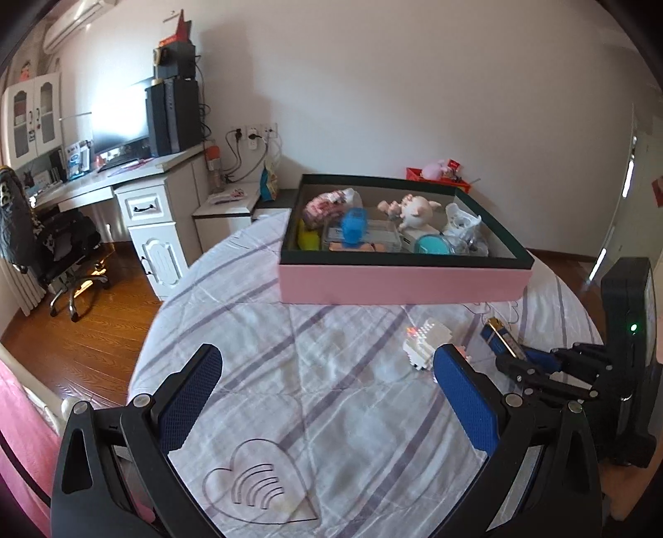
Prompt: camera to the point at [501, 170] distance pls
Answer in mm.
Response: 1316mm

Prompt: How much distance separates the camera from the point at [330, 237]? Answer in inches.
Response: 11.0in

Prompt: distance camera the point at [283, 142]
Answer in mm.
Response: 1256mm

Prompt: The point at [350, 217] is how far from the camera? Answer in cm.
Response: 26.7cm

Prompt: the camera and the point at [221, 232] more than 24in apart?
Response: Yes

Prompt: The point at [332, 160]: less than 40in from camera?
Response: No

